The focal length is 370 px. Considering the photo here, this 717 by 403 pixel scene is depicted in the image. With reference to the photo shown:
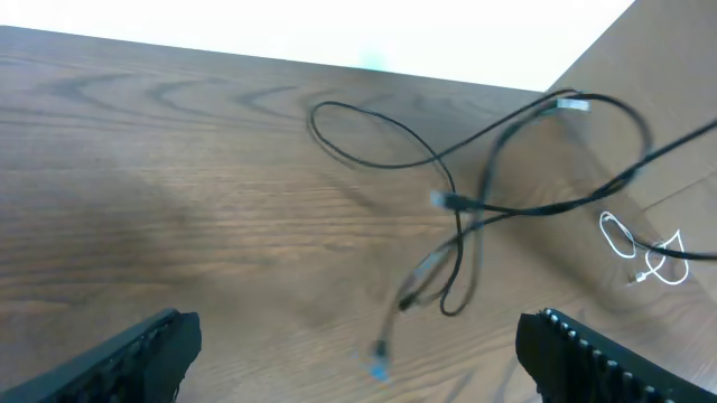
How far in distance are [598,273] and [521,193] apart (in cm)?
19.9

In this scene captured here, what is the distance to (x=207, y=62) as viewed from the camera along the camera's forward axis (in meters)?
0.526

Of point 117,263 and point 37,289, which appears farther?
point 117,263

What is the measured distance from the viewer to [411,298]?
1.472 feet

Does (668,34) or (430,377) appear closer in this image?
(430,377)

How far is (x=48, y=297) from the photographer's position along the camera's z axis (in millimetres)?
292

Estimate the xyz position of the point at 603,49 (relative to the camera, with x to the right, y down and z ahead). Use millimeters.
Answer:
(619, -390, 921)

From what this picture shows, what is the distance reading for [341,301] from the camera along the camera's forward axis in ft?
1.329

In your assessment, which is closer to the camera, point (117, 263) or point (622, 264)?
point (117, 263)

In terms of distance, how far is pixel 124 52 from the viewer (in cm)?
46.9

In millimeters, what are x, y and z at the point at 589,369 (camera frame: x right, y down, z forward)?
(48, 35, 75)

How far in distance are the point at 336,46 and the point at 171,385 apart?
0.621 metres

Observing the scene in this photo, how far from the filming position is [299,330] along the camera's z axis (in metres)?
0.367

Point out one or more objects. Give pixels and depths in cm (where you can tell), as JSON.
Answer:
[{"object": "small tail plug", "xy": [379, 361], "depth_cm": 38.4}, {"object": "cables", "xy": [459, 207]}]

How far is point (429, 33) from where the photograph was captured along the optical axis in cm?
68.7

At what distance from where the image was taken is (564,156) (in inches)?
34.75

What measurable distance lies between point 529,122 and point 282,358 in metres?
0.820

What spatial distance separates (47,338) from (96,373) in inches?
11.72
